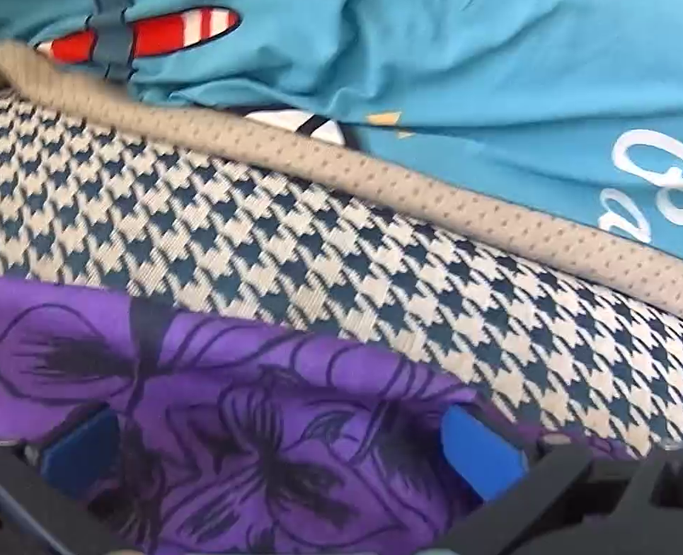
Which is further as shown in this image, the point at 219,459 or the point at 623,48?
the point at 623,48

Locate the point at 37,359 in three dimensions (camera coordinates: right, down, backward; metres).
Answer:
(-0.116, 0.032, -0.176)

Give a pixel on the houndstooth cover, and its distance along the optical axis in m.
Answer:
[198,221], 0.257 m

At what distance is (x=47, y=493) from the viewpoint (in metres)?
0.072

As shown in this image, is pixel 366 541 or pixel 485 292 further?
pixel 485 292

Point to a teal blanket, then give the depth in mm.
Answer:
(446,9), 256 mm

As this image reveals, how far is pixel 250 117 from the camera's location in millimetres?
290

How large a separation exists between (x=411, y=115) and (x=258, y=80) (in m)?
0.093

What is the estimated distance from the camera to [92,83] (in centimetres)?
30.7

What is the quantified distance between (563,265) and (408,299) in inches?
3.86

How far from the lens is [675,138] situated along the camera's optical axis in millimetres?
250

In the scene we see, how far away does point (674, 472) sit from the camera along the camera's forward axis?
3.07 inches

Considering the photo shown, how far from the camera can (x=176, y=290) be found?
230mm

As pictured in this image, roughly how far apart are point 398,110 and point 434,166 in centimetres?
3.9

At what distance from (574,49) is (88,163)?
0.279 meters

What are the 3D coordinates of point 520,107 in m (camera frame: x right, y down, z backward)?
(0.100, -0.093, -0.269)

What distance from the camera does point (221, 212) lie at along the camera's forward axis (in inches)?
10.35

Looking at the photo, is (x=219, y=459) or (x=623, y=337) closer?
(x=219, y=459)

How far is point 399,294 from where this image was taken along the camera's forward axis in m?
0.248
